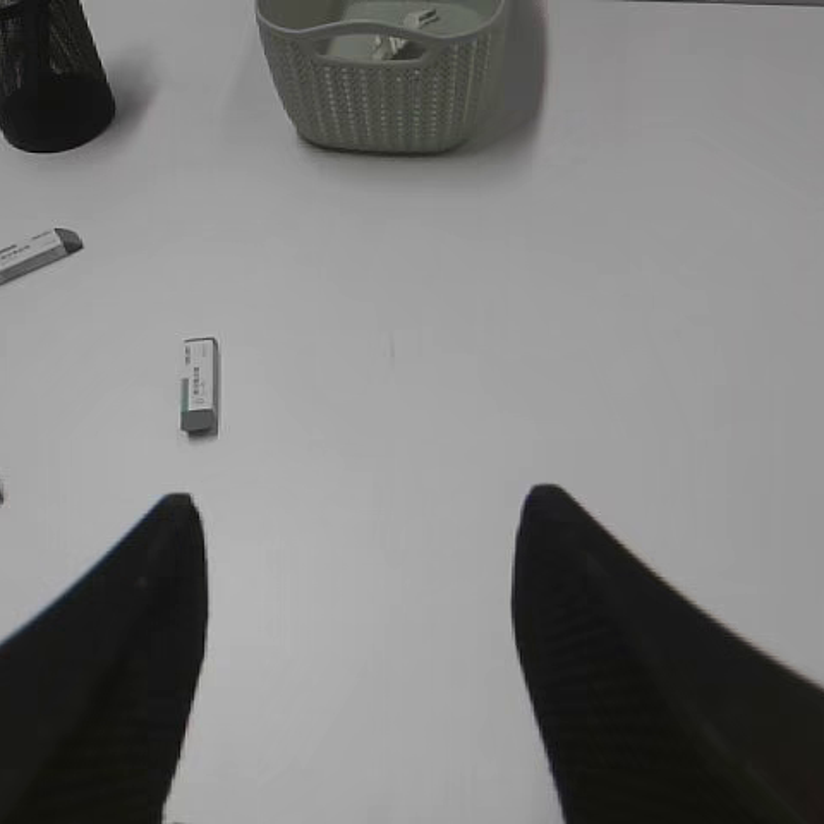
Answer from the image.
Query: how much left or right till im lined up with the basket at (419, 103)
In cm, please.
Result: right 4.1 cm
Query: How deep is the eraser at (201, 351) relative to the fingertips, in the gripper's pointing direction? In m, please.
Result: 0.304 m
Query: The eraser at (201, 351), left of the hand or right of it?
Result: left
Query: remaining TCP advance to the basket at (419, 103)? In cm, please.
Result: 41.1 cm
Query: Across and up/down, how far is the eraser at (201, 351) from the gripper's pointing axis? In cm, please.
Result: left 7.8 cm, then down 9.3 cm
